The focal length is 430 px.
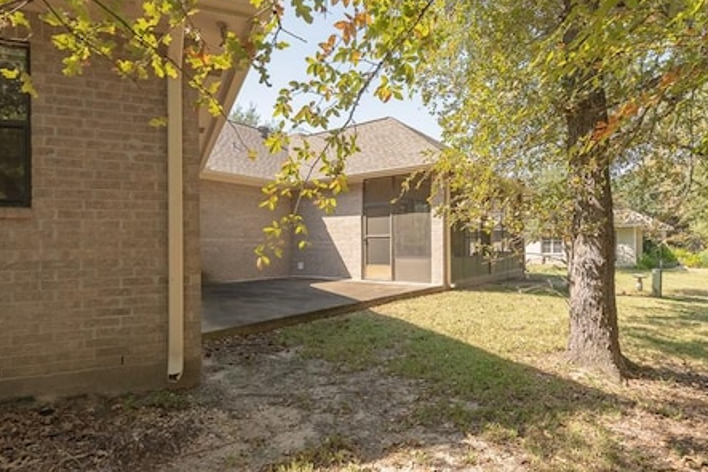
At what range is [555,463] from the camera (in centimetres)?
321

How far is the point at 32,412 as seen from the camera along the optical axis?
3.76m

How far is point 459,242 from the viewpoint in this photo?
1364 centimetres

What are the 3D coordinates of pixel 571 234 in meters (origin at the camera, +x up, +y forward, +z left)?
(0.02, 5.31, -2.64)

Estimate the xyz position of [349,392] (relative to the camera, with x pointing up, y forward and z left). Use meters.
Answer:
(-1.70, 4.70, 0.05)

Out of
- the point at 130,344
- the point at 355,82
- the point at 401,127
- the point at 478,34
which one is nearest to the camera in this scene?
the point at 355,82

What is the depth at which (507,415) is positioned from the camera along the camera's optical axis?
4.08 meters

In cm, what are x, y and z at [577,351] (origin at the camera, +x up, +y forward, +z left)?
(-145, 547, -281)

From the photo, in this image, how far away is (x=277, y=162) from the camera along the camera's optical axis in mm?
16425

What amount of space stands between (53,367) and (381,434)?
3.14 metres

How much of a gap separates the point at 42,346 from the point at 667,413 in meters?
5.98

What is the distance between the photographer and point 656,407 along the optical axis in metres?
4.34

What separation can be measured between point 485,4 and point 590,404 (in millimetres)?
4802

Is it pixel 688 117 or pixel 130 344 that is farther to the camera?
pixel 130 344

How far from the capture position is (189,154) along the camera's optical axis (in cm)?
465

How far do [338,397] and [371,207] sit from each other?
396 inches

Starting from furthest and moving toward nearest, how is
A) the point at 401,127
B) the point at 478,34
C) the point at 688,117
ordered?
1. the point at 401,127
2. the point at 478,34
3. the point at 688,117

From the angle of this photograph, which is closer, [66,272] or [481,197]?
[66,272]

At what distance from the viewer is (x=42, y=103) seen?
400 cm

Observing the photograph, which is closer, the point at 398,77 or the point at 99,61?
the point at 398,77

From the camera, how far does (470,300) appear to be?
36.9ft

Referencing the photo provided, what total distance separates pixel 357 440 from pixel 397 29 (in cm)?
307

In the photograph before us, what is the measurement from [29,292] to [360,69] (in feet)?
12.3
